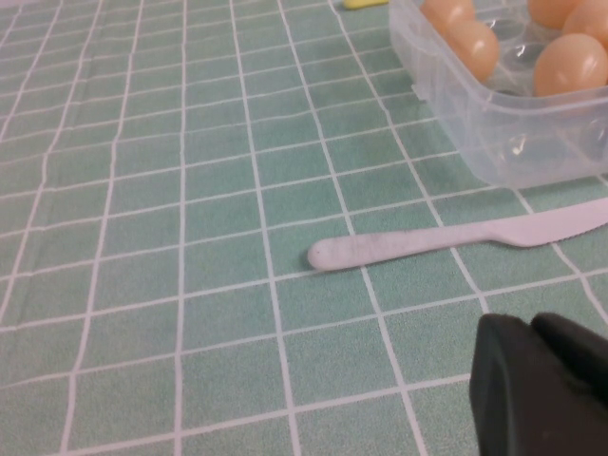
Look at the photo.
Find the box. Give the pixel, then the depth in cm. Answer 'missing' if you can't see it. (514,142), 29.3 cm
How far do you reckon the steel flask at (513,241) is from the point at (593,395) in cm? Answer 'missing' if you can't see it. missing
